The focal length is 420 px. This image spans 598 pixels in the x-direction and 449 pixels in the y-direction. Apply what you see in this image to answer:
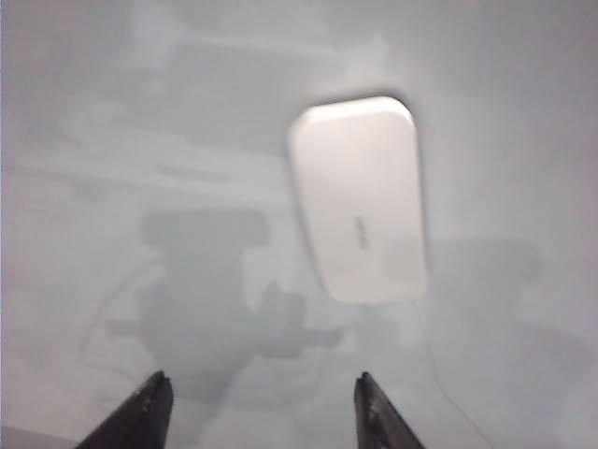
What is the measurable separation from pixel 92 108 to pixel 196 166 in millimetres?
64

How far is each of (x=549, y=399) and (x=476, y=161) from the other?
0.675ft

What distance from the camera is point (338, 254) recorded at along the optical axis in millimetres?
253

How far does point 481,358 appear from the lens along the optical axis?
1.009 feet

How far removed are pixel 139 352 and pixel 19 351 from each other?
0.378ft

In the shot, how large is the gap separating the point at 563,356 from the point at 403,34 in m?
0.245

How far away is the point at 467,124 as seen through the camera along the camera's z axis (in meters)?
0.221

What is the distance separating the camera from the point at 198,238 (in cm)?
27.9

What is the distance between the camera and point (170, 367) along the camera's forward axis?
0.357m

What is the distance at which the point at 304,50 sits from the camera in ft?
0.689

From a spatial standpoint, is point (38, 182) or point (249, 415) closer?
point (38, 182)

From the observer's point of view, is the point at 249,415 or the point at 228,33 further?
the point at 249,415

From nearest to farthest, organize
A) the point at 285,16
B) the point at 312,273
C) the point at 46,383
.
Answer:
the point at 285,16 → the point at 312,273 → the point at 46,383

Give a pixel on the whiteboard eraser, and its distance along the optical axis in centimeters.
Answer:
(359, 201), 23.0 centimeters

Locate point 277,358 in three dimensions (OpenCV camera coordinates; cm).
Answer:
(-2.1, 10.6, 33.4)

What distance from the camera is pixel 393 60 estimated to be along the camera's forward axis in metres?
0.208

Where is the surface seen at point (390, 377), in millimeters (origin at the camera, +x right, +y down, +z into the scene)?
(66, 119, 329)

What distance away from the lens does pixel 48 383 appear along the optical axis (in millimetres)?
392
